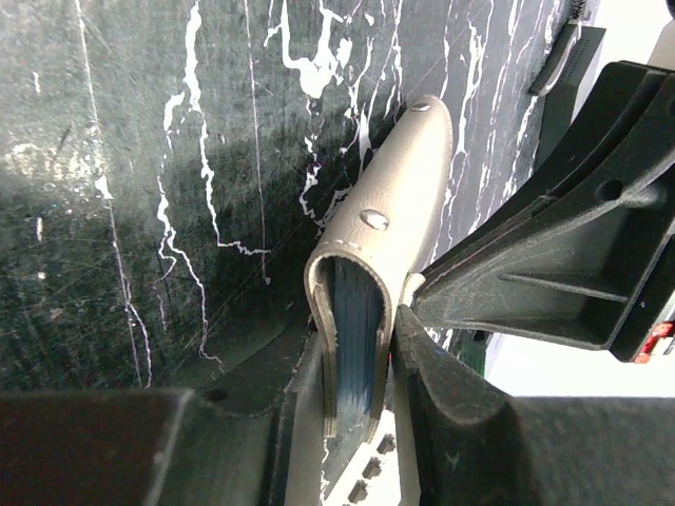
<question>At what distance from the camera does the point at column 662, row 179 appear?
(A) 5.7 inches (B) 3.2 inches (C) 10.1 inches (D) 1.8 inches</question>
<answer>A</answer>
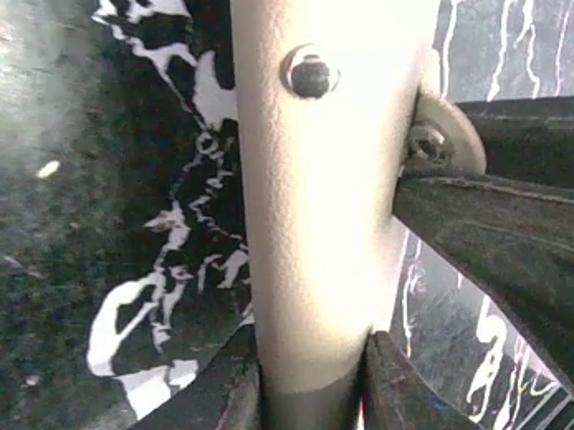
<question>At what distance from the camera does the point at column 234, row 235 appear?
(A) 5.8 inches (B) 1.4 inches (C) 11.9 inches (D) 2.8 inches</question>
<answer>A</answer>
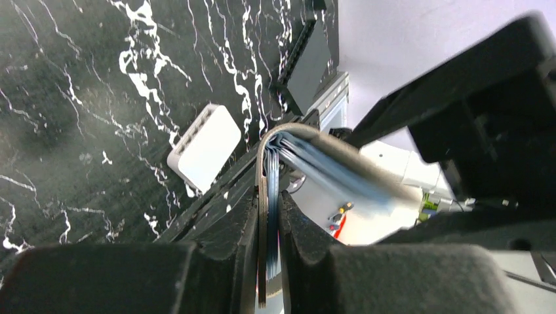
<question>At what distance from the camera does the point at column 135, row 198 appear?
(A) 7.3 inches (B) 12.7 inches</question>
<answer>B</answer>
